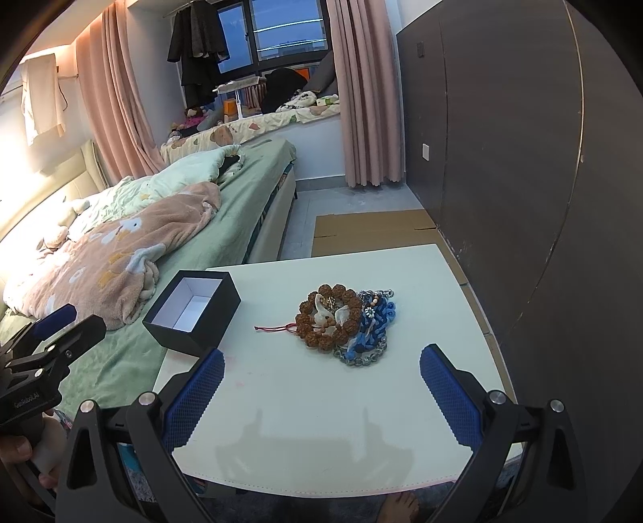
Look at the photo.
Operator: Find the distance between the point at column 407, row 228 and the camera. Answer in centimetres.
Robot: 129.0 centimetres.
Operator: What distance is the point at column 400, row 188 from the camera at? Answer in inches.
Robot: 67.4 inches.
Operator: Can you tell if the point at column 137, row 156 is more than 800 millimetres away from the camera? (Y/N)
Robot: Y.
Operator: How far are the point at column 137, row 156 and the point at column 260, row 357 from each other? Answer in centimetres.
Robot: 224.6 centimetres.
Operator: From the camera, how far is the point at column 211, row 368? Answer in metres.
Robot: 0.093 metres.
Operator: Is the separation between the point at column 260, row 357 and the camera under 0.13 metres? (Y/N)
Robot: N.
